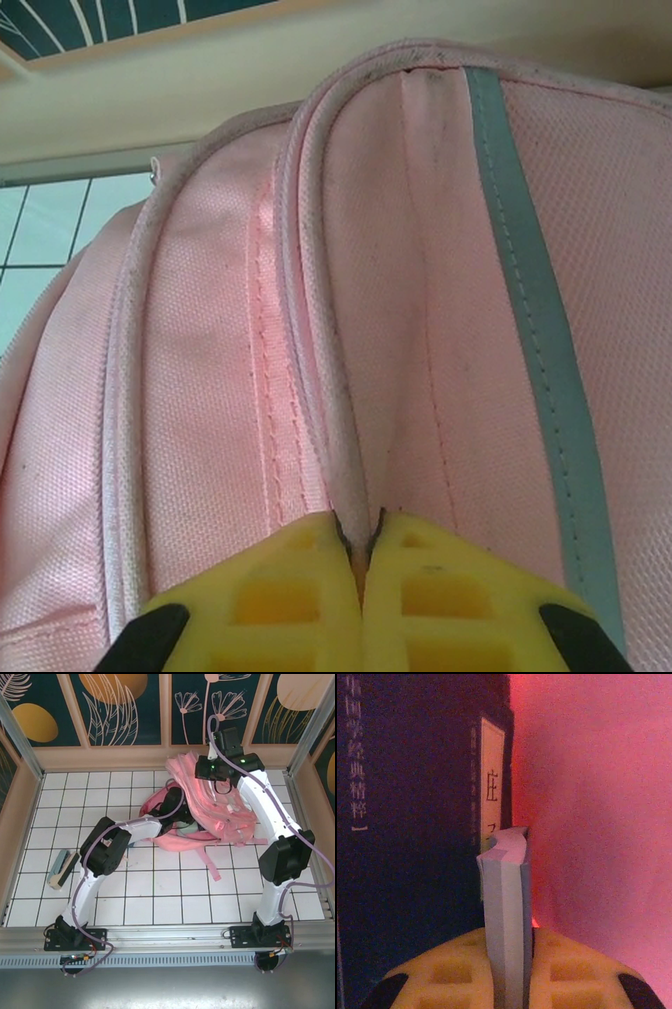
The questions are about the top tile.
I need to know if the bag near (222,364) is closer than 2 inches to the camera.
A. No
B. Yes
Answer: A
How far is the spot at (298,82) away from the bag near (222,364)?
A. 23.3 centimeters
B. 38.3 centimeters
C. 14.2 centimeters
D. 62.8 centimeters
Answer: B
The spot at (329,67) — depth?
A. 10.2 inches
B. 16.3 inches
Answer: B
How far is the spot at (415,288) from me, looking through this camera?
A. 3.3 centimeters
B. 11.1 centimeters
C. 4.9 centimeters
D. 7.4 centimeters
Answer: B
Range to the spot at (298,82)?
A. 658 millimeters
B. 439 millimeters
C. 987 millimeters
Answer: B
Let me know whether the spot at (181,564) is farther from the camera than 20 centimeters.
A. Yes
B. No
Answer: B
